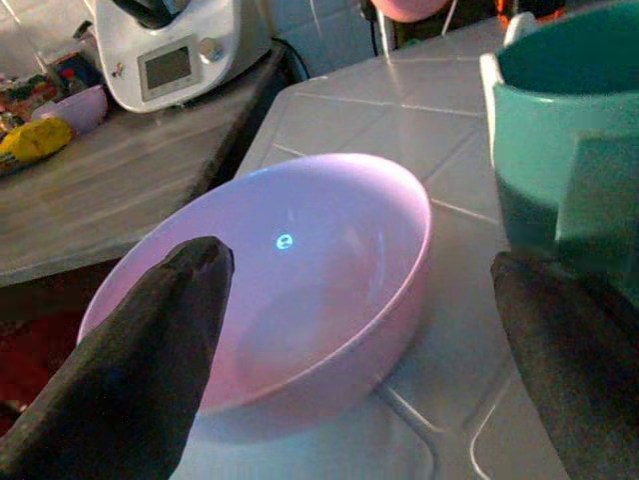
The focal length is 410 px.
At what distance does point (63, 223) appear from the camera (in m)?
0.421

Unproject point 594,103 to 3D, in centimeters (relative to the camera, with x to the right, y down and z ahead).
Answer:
(6.4, -3.0, 9.4)

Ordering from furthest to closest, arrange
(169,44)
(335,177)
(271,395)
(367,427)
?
(169,44) > (335,177) > (367,427) > (271,395)

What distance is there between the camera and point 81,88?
2.942ft

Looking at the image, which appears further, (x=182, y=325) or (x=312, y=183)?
(x=312, y=183)

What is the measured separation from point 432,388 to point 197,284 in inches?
3.84

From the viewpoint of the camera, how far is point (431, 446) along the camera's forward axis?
0.410 feet

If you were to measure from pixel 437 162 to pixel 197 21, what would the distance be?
54.0 cm

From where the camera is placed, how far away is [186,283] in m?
0.075

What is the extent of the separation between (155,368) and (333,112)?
0.372 meters

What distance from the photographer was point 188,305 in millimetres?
75

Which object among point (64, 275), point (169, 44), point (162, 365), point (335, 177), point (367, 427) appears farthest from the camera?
point (169, 44)

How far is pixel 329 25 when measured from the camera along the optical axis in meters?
0.758

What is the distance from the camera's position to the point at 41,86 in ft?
2.923

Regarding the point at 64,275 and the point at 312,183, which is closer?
the point at 312,183

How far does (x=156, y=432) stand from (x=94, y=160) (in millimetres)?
636

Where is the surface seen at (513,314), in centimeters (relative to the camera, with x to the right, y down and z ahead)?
(4.1, 1.7, 8.4)

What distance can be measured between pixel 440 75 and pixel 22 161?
0.755 metres

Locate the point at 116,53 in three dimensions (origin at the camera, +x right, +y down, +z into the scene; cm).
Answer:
(-34.8, -30.9, 69.0)

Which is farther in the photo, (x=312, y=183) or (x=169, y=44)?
(x=169, y=44)

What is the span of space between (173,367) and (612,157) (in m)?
0.108

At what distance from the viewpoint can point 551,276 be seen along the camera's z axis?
7.8cm

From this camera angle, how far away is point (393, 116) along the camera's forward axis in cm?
34.4
